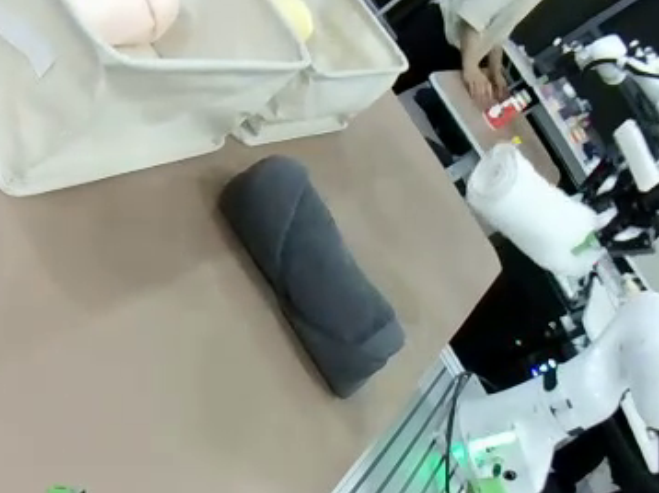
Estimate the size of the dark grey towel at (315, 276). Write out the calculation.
Actual span ≈ 20.8 cm
Opposite edges: (248, 168), (375, 371)
Span in pixels = √((375 - 248)² + (371 - 168)²) = 239 px
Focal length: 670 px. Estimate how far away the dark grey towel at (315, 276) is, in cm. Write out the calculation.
Distance = focal length · actual span / span in pixels = 670 · 20.8 / 239 = 58.3 cm
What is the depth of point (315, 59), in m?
0.87
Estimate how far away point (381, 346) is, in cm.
56.5
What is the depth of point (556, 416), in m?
0.96
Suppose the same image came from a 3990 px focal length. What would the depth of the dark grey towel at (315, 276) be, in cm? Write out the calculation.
Distance = focal length · actual span / span in pixels = 3990 · 20.8 / 239 = 347.2 cm
